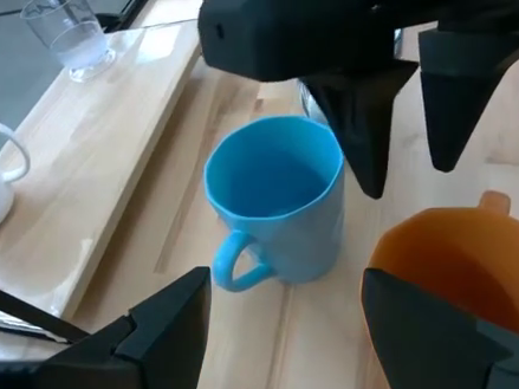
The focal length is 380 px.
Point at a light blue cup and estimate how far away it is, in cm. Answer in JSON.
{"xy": [274, 167], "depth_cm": 28.9}
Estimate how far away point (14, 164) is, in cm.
40.2
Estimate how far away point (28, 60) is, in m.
2.701
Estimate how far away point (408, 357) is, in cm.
8.1
